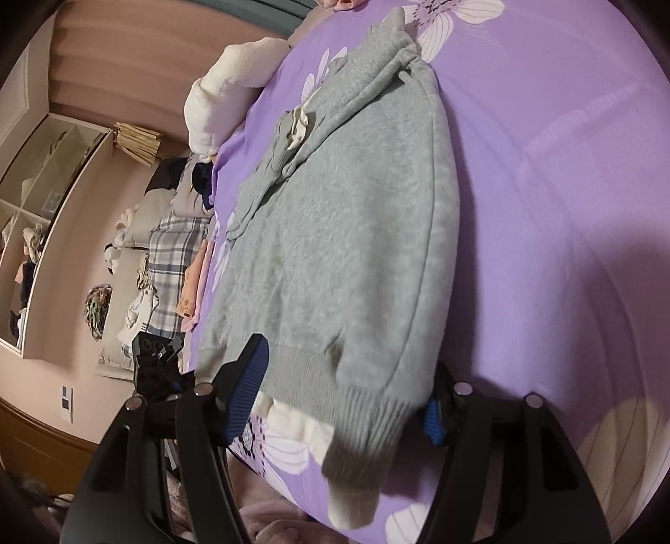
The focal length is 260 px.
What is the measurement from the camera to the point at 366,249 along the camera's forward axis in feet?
0.40

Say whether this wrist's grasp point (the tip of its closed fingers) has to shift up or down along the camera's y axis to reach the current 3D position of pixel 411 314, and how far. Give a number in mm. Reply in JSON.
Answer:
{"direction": "up", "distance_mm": 21}

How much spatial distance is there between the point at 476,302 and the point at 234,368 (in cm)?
9.6

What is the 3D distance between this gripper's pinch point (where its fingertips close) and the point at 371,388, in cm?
4.1

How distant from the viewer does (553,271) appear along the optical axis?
6.4 cm

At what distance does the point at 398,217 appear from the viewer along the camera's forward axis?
120mm

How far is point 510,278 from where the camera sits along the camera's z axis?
78 mm

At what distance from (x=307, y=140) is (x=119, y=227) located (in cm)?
173.0

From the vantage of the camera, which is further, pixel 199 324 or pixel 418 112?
pixel 199 324

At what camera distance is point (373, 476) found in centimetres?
8.3

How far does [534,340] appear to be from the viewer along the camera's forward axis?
2.56 inches

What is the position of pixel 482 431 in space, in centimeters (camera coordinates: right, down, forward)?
(4.1, 4.4, 5.3)

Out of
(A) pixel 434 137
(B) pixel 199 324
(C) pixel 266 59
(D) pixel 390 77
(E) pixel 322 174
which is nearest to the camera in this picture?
(A) pixel 434 137

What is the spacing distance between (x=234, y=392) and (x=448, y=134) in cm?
14.8

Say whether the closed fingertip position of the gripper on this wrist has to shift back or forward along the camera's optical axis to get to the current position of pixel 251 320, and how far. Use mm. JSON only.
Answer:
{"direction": "forward", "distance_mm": 110}

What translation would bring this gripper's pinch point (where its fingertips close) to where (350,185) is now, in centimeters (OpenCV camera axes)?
(0.9, -10.0, 4.8)

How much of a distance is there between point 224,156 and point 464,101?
2.504 feet

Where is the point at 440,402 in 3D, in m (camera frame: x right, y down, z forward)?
(0.034, 0.042, 0.071)

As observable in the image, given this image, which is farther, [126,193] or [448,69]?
[126,193]

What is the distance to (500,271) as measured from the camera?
8.2 cm

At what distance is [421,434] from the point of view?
9.0 centimetres

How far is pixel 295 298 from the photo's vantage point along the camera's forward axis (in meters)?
0.19

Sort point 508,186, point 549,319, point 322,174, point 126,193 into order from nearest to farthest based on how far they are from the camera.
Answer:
1. point 549,319
2. point 508,186
3. point 322,174
4. point 126,193

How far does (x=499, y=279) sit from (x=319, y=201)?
16.4 centimetres

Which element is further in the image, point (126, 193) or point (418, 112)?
point (126, 193)

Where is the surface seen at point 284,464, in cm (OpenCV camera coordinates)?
(-4.0, 14.8, 15.6)
